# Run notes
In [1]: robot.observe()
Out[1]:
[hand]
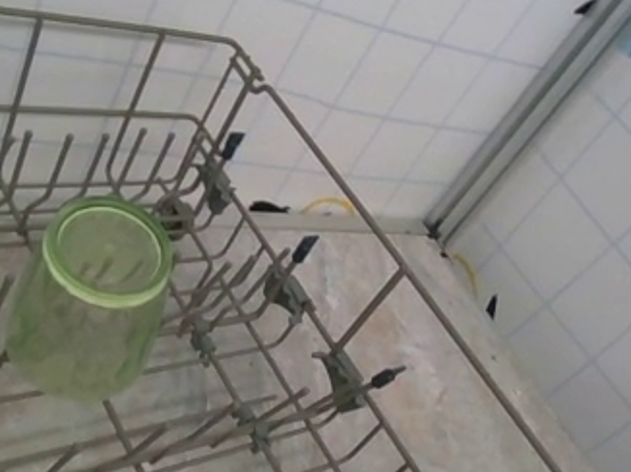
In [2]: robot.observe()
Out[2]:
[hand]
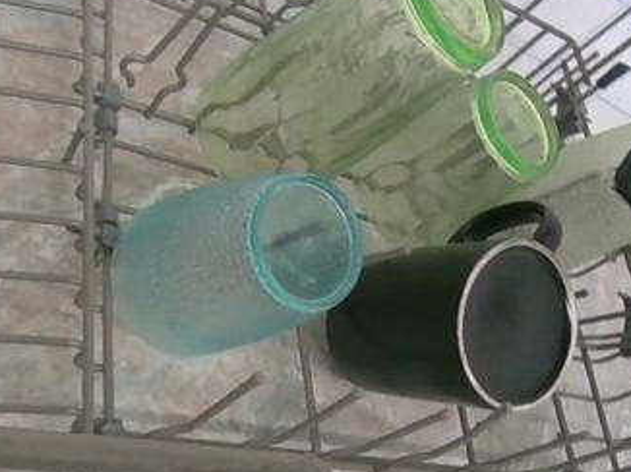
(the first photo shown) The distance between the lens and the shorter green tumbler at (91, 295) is 36 centimeters.
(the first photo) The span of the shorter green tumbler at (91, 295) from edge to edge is 7 centimeters.
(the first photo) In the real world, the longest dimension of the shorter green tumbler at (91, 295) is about 11 centimeters.
